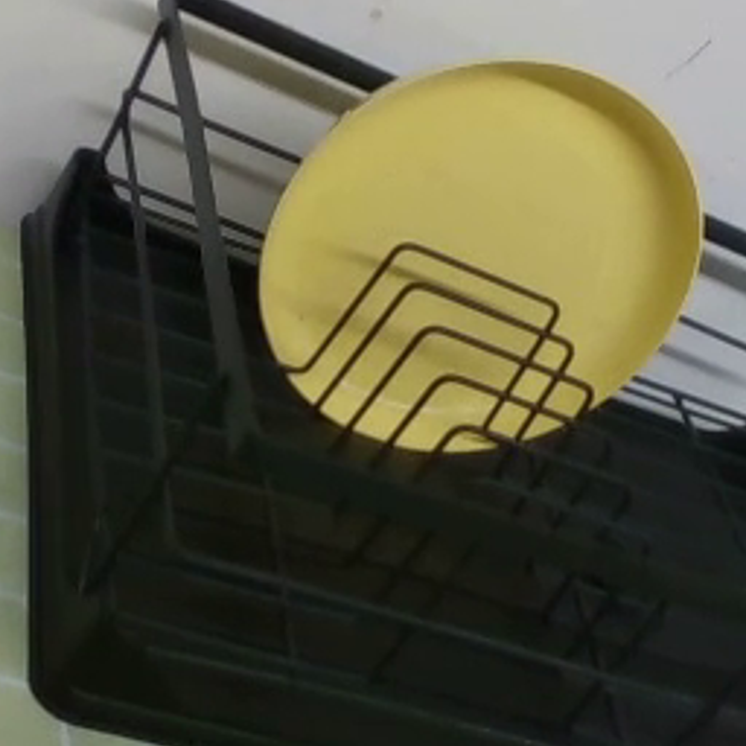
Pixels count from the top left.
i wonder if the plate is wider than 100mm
yes

